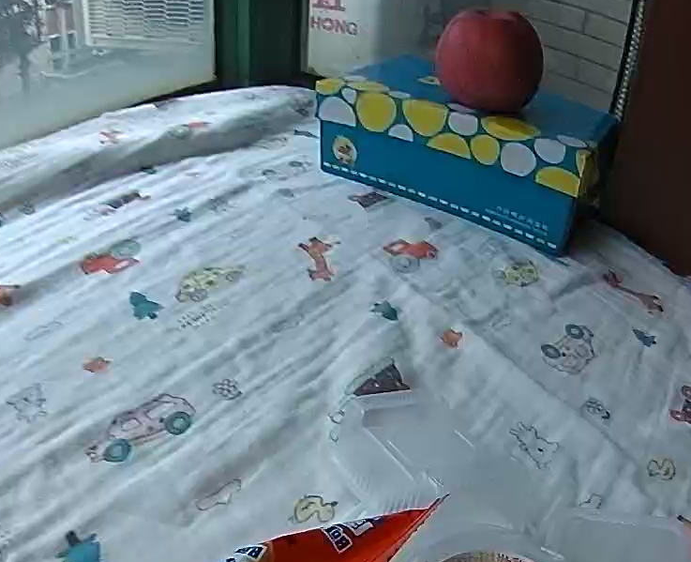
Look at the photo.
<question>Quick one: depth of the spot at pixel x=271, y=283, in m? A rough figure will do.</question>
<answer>approx. 0.35m</answer>
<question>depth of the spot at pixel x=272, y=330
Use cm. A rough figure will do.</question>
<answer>approx. 31cm</answer>
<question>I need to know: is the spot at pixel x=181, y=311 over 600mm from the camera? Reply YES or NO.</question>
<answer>NO</answer>
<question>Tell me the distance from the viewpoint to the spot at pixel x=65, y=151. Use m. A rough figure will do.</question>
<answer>approx. 0.47m</answer>
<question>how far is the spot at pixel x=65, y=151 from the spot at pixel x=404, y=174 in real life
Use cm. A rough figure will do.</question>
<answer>approx. 30cm</answer>
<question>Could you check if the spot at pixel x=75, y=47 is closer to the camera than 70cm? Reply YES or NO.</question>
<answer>YES</answer>
